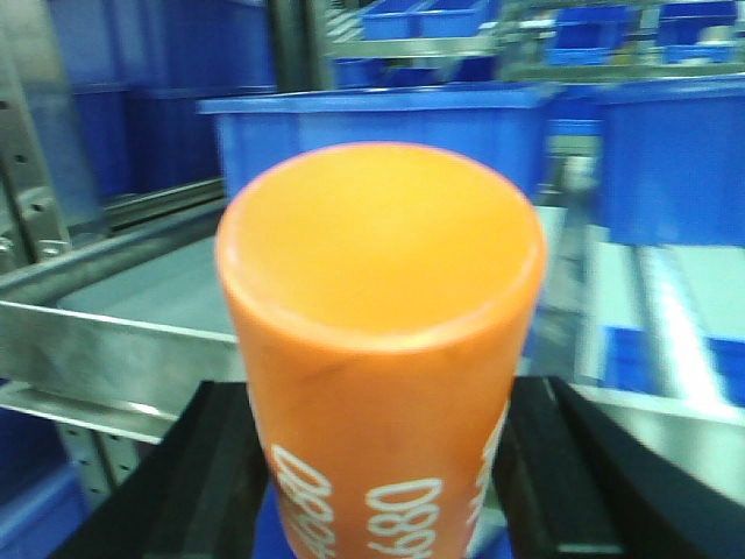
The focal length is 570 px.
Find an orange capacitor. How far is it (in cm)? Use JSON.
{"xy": [381, 264], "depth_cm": 8.1}
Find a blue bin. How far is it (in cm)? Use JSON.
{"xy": [492, 122], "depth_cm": 53.1}
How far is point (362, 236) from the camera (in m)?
0.086
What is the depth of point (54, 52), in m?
0.517
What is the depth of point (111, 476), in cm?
61.9
